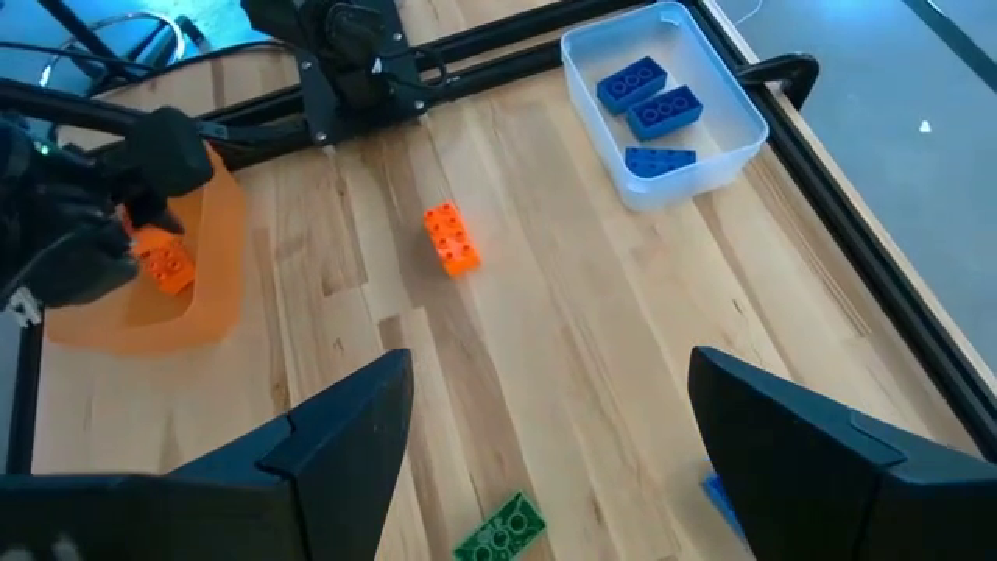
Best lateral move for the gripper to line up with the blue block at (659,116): right.
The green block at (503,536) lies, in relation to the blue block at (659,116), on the left side of it in the image.
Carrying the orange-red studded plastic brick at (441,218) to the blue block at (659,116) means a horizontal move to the right in the frame.
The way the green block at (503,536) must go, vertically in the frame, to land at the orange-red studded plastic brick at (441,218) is up.
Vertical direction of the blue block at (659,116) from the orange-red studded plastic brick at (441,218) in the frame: up
